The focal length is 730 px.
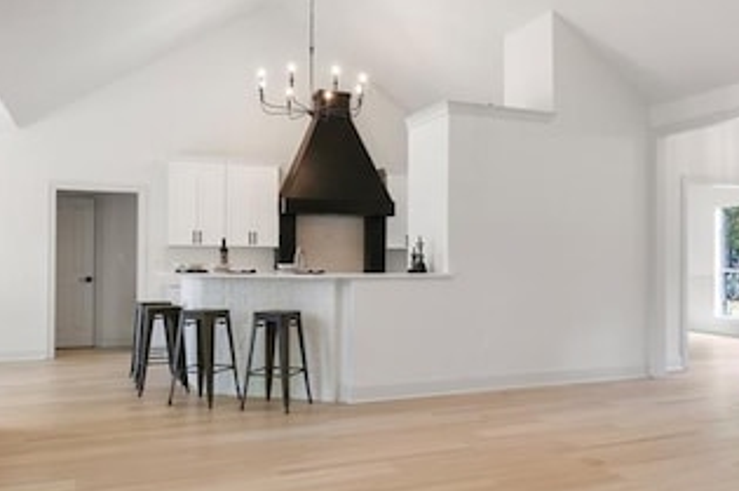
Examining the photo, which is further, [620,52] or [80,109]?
[80,109]

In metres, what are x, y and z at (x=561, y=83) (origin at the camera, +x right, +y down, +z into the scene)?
(1.74, -1.45, 6.45)

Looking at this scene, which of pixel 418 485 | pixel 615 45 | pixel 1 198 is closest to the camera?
pixel 418 485

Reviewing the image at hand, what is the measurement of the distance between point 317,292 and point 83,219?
4.88m

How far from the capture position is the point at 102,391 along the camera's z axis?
6.21 meters

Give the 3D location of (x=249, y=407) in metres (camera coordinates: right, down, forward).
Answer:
(-0.87, 1.21, 5.49)

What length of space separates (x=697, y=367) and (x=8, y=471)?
632 centimetres

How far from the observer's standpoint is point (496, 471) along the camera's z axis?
12.3 feet

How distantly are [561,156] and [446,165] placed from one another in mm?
1175

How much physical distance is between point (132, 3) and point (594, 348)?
4838mm

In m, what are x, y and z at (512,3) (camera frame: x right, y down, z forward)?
(1.31, -2.17, 6.56)

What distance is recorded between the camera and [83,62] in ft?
22.5

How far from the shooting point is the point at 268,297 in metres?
6.05

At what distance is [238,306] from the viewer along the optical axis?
19.9 ft

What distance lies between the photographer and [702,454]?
3973mm

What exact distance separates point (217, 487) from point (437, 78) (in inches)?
242

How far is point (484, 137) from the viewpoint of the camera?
6.20 m

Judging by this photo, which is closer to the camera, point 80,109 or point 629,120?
point 629,120

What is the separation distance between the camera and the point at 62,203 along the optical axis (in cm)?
942

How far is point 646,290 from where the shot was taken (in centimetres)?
678

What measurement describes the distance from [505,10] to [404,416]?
386 centimetres

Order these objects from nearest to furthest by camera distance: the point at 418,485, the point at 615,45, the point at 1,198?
the point at 418,485 → the point at 615,45 → the point at 1,198
